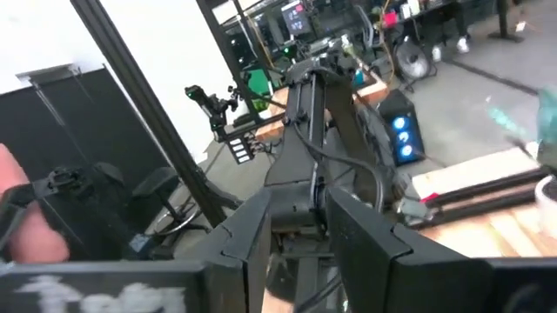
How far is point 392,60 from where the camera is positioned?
12.355 ft

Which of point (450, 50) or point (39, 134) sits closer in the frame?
point (39, 134)

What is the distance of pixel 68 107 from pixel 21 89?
38.4 centimetres

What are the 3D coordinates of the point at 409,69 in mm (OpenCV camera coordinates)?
(1688, -1085, 3586)

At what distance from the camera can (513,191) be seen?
0.563 metres

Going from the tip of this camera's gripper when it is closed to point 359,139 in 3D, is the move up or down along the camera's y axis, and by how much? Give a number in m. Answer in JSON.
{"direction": "up", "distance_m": 0.045}

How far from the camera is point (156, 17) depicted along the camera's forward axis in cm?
371.8

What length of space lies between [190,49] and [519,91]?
12.460ft

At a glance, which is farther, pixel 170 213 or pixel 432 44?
pixel 432 44

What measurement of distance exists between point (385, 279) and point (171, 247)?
9.149ft

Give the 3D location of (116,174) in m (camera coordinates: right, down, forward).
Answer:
(-1.458, 0.183, 2.549)

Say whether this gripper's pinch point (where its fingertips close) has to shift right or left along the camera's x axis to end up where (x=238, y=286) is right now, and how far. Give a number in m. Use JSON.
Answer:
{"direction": "left", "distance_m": 0.017}

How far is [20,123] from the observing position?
7.393 ft

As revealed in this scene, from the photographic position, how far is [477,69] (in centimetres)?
316.3

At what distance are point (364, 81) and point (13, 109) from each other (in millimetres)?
2687

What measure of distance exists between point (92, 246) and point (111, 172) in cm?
64.3

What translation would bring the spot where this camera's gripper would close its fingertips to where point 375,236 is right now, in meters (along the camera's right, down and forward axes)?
(0.014, 0.002, -0.040)

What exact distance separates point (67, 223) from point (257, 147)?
1770 mm

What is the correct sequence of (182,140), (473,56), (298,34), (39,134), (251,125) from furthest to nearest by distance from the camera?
(473,56) > (298,34) > (39,134) > (251,125) > (182,140)

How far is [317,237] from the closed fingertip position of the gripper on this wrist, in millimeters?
196

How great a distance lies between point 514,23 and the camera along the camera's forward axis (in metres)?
3.730

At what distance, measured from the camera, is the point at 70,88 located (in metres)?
2.810

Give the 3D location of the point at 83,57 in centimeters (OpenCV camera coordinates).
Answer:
(-243.1, -121.4, 352.6)

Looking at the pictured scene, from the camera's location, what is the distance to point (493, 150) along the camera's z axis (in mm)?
1943

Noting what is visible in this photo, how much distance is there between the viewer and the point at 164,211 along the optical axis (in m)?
3.020

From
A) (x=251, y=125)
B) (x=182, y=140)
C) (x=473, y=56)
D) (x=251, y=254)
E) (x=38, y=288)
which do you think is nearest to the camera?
(x=38, y=288)

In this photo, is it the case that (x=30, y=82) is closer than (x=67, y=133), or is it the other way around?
(x=67, y=133)
